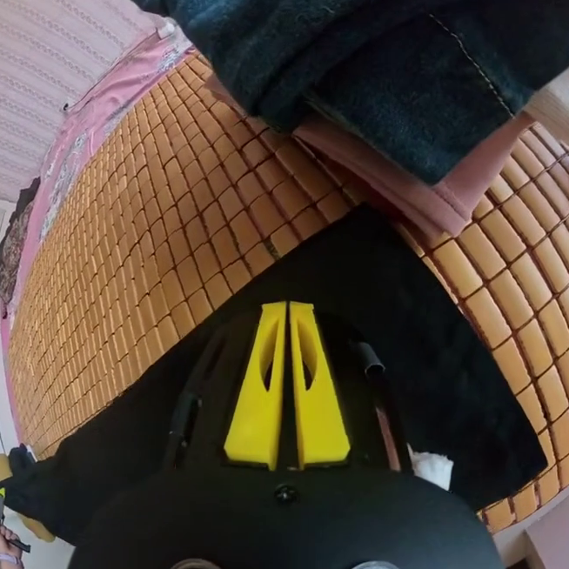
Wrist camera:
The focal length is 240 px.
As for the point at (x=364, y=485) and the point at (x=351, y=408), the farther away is the point at (x=351, y=408).
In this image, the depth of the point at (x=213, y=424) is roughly 6.1 centimeters.
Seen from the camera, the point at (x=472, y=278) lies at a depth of 13.4 centimeters.
